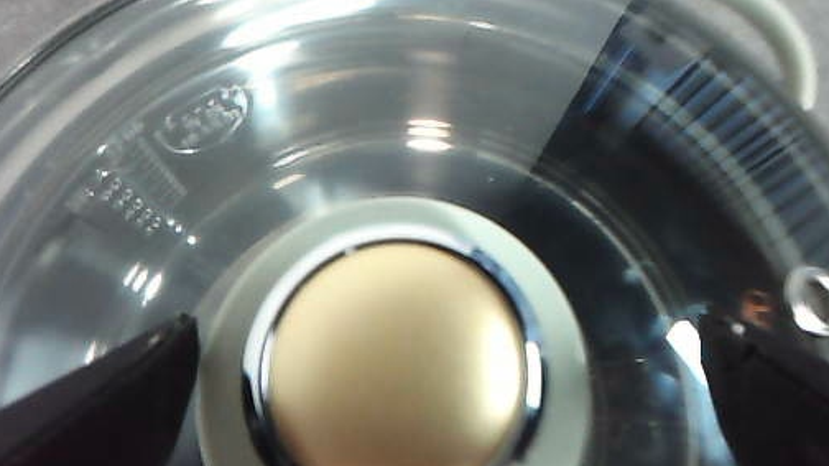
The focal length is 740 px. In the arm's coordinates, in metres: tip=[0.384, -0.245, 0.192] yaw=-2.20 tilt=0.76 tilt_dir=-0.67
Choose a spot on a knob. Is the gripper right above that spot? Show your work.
Knob: at (402, 374)
Spot straight below the gripper: (449, 334)
Error right in the picture: about -0.007 m
Error up in the picture: about -0.010 m
Picture right, in the arm's axes = (cos(yaw), sin(yaw)) = (cos(-2.20), sin(-2.20)) = (-0.589, -0.808)
Picture up, in the arm's axes = (-sin(yaw), cos(yaw)) = (0.808, -0.589)
Move = error right * picture right + error up * picture up = -0.007 * (-0.589, -0.808) + (-0.010) * (0.808, -0.589) = (-0.004, 0.012) m
New position = tip + move = (0.384, -0.245) + (-0.004, 0.012) = (0.380, -0.233) m
Length of the move = sqrt((-0.004)^2 + 0.012^2) = 0.013 m
Lined up (within 0.02 m)? 0.013 < 0.02, so yes
